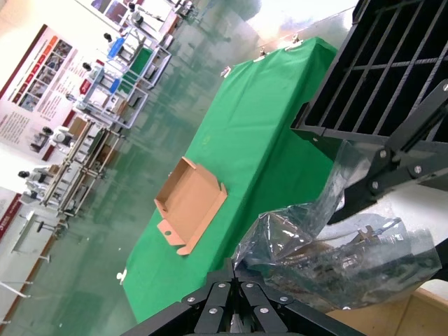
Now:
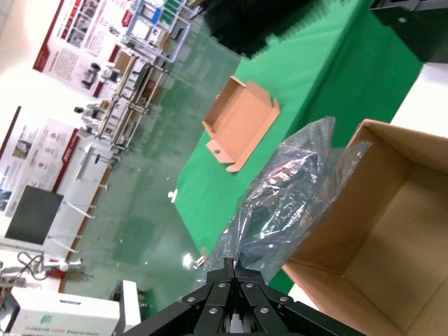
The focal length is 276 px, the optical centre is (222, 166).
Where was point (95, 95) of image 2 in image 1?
[44, 159]
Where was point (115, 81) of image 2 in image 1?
[67, 145]
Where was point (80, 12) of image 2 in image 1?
[36, 79]
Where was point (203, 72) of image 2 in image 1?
[159, 139]
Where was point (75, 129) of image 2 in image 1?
[18, 194]
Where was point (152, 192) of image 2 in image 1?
[101, 264]
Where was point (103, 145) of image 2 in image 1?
[48, 212]
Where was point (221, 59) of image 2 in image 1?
[177, 128]
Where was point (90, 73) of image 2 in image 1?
[41, 137]
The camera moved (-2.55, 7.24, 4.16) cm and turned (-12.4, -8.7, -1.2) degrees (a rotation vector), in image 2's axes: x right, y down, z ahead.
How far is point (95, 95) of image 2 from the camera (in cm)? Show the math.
Same point in image 1: (44, 159)
Lens distortion: small
With the camera's turn undone = (44, 159) rotated by (12.4, 8.7, 1.2) degrees = (95, 98)
Parallax in y = 98 − 95 = 3 px, too small to triangulate
Depth by eye ≈ 767.8 cm
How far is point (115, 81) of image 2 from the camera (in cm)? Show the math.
Same point in image 1: (67, 145)
Lens distortion: small
With the camera's turn undone = (67, 145) rotated by (12.4, 8.7, 1.2) degrees = (114, 84)
Parallax in y = 84 − 81 = 3 px, too small to triangulate
Depth by eye ≈ 690.8 cm
